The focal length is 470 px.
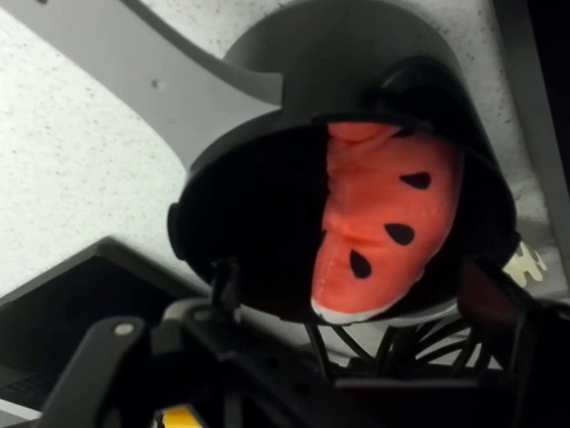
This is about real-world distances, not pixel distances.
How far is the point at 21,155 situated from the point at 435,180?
214 millimetres

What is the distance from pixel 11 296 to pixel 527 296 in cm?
35.2

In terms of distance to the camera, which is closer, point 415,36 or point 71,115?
point 415,36

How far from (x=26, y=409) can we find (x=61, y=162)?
1.655 ft

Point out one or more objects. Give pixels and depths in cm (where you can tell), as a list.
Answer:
- dark pot (333, 66): 13.4 cm
- watermelon plush toy (391, 214)

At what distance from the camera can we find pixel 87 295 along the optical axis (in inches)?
13.03

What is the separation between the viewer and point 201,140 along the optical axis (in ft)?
0.444

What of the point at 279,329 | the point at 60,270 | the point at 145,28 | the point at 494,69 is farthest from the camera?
the point at 279,329

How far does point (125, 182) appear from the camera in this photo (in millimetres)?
260

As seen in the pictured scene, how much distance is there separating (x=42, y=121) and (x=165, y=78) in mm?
141

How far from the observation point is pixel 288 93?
130mm

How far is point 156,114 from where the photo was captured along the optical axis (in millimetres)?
129

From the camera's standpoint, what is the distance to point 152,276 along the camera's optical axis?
31.4 cm

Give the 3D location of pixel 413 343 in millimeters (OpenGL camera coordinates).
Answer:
(90, -91, -337)

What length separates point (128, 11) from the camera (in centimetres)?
10.7

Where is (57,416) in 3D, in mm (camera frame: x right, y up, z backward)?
(-41, -36, -83)

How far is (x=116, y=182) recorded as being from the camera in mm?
262

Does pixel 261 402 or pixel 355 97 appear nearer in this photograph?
pixel 261 402
